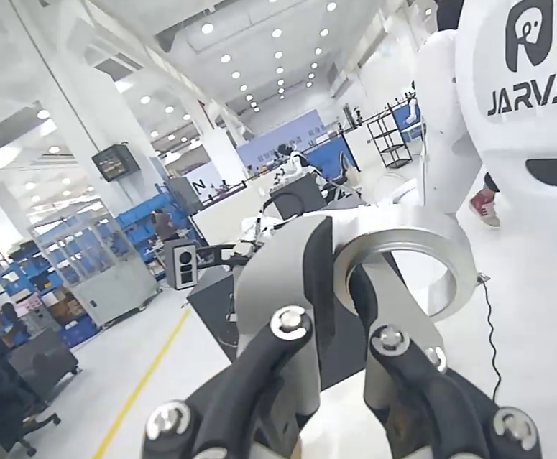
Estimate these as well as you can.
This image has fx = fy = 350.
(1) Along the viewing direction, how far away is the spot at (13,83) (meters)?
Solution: I'd estimate 6.067 meters.
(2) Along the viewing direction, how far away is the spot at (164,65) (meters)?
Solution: I'd estimate 7.488 meters.
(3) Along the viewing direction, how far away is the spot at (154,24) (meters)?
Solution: I'd estimate 7.091 meters.
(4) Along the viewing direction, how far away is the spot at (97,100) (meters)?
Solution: I'd estimate 5.830 meters.
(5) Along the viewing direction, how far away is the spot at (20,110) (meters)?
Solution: I'd estimate 6.463 meters.
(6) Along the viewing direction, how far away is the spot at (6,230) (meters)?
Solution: I'd estimate 6.915 meters.
